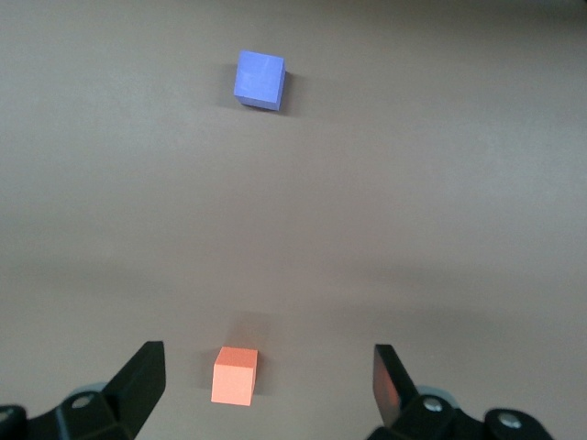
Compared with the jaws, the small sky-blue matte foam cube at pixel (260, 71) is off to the left.
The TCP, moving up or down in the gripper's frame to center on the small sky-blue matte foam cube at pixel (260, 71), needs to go 8.8 inches up.
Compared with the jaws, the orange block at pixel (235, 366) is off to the left.
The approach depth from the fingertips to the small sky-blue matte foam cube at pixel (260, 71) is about 13.3 inches.
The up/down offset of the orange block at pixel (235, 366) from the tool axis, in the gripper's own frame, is 8.0 inches down.
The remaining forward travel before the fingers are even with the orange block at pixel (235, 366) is 14.0 inches.
